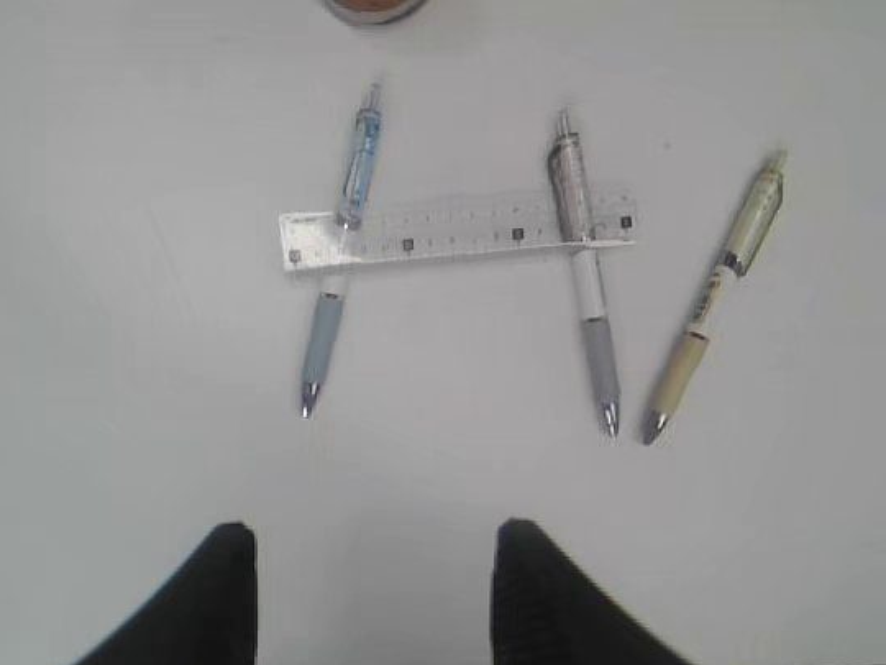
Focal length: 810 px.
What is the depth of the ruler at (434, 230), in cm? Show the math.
Actual span ≈ 16.1 cm
Edges: (283, 243), (636, 213)
Apparent span = √((636 − 283)² + (243 − 213)²) = 354 px
Distance from the camera = focal length × actual span ÷ apparent span = 810 × 16.1 ÷ 354 = 36.8 cm
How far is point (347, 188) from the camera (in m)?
0.354
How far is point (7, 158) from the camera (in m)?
0.348
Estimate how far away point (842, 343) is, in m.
0.387
